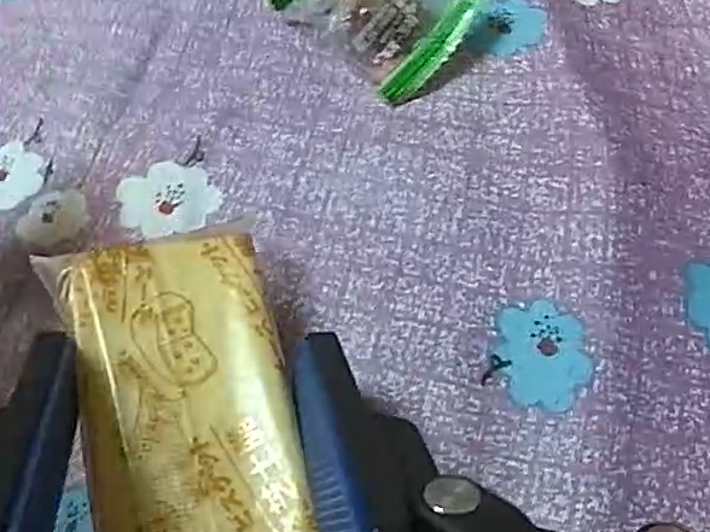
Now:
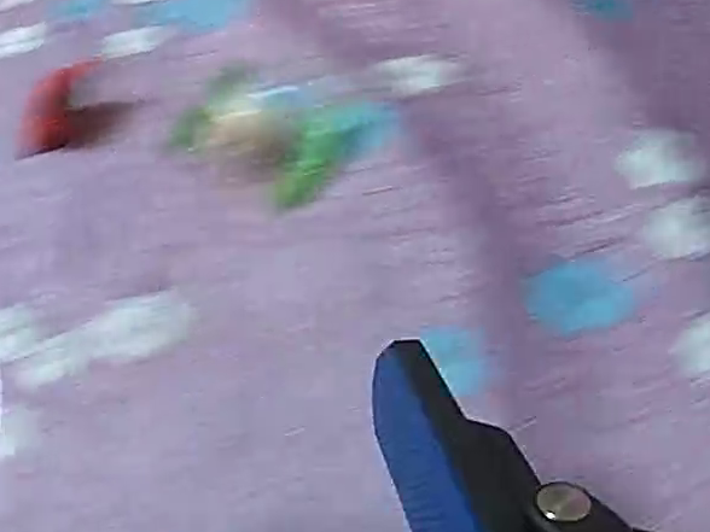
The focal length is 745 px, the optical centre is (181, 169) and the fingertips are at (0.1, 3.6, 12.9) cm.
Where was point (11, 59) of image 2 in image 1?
out of view
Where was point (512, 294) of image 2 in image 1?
[651, 286]
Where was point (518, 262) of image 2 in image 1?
[667, 244]
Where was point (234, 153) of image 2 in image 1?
[338, 22]
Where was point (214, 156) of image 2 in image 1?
[313, 20]
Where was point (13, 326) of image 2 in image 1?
[21, 168]
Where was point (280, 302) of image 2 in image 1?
[347, 215]
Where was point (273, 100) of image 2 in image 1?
out of view
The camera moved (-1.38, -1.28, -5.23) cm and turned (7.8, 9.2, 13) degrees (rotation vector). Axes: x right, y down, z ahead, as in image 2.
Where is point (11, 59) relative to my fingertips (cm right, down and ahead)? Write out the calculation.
In image 1: out of view, so can't triangulate
Estimated depth ≈ 33.9 cm
Right of the camera ≈ -8.0 cm
Down from the camera ≈ -5.2 cm
Offset = (right, down, depth) - fingertips = (-8.0, -5.2, 33.9) - (0.1, 3.6, 12.9) = (-8.1, -8.8, 21.0) cm
Between the fingers? no
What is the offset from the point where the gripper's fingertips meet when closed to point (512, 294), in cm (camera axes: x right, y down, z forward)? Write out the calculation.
In image 1: (651, 286)
Lens distortion: too large to triangulate
Estimated depth ≈ 18.4 cm
Right of the camera ≈ 8.9 cm
Down from the camera ≈ 3.4 cm
Offset = (right, down, depth) - fingertips = (8.9, 3.4, 18.4) - (0.1, 3.6, 12.9) = (8.8, -0.2, 5.5) cm
Between the fingers? no
